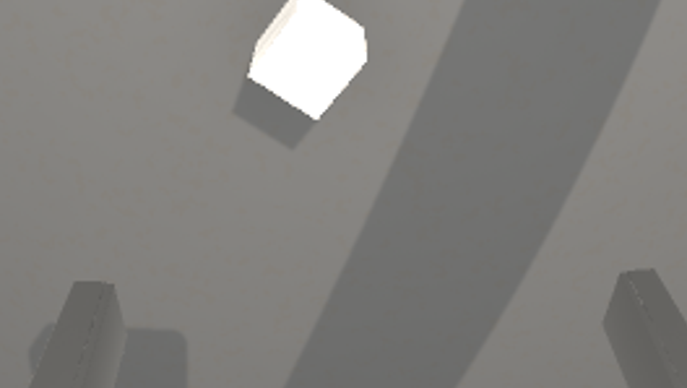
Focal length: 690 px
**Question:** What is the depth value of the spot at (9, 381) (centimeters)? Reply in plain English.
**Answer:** The spot at (9, 381) is at a depth of 35.1 cm.

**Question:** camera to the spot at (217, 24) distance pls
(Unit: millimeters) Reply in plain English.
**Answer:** From the viewpoint of this photo, the spot at (217, 24) is 233 mm away.

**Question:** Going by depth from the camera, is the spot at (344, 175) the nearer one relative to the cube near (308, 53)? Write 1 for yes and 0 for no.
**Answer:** 0

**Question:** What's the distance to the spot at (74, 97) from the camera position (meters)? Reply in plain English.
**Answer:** The estimated depth of the spot at (74, 97) from the camera is 0.249 m.

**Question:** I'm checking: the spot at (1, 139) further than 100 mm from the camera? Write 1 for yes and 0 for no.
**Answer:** 1

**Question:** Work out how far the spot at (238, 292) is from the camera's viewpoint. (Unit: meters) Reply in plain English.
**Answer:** The estimated depth of the spot at (238, 292) from the camera is 0.307 m.

